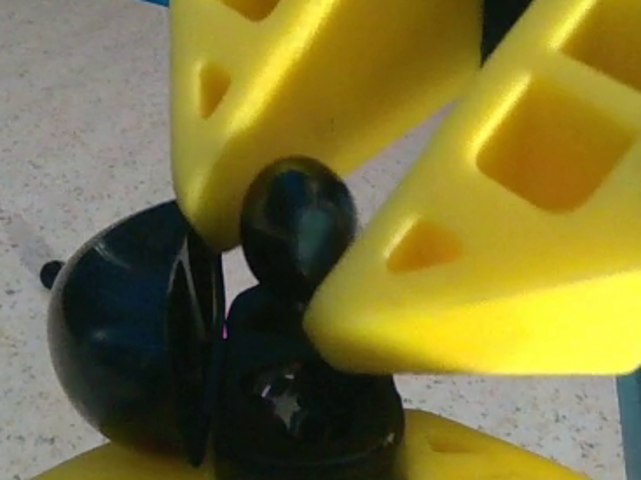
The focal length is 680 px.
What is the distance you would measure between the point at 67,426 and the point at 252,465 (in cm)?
23.2

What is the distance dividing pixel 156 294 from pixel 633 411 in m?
0.34

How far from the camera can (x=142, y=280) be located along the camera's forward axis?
0.221 feet

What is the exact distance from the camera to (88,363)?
2.51 inches

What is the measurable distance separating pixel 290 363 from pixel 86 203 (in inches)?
13.20

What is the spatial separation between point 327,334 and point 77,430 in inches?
9.28

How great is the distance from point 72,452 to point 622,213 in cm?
25.2

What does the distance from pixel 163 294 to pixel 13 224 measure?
32.6cm

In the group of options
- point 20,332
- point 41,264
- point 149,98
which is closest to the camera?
point 20,332

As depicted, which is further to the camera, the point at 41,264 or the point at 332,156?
the point at 41,264

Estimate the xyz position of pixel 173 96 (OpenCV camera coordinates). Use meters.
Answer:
(-0.017, -0.017, 0.078)

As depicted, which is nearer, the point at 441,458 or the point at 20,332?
the point at 441,458

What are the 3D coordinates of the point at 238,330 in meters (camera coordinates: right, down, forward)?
(-0.010, 0.011, 0.082)

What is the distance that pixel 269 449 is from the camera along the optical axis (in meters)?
0.07

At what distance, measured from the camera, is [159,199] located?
39.6 cm

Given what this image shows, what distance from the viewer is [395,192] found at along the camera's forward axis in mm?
64

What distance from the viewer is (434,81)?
4.13 inches

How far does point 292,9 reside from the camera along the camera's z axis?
0.239 ft

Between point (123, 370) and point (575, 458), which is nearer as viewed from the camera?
point (123, 370)

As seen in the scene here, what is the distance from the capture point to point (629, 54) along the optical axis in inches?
2.45

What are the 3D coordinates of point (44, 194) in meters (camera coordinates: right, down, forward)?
(-0.157, -0.026, 0.381)

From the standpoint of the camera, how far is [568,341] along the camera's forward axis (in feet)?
0.22

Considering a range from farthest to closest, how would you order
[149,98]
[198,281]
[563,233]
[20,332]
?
[149,98]
[20,332]
[198,281]
[563,233]
